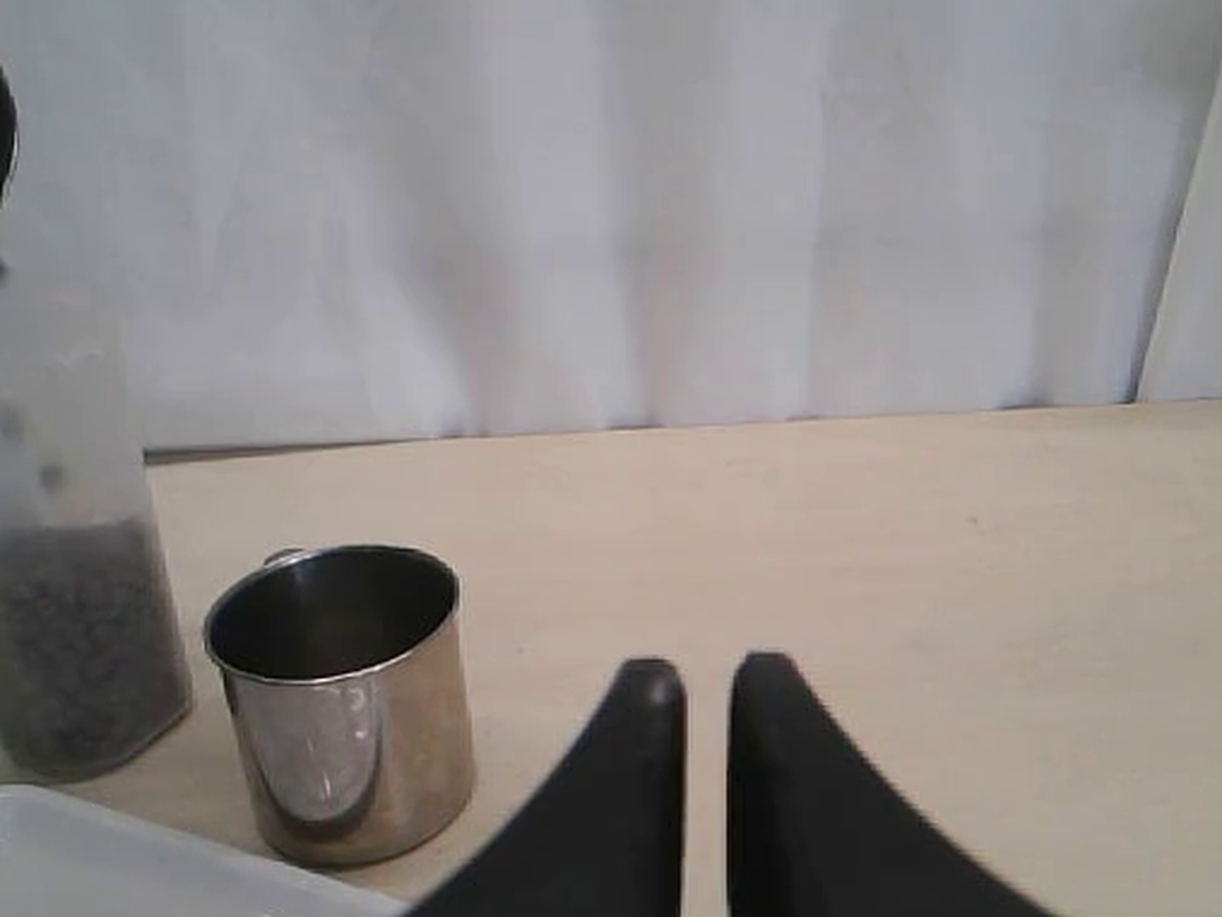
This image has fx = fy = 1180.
**If the photo were flipped vertically, which side would the kibble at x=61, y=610 be on, right or left?**
left

**From the camera's view, the mug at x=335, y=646 is on which side of the kibble: right or left?**
right

**Suppose the planner flips the frame vertically. Which side, left or right, holds the mug?**
left

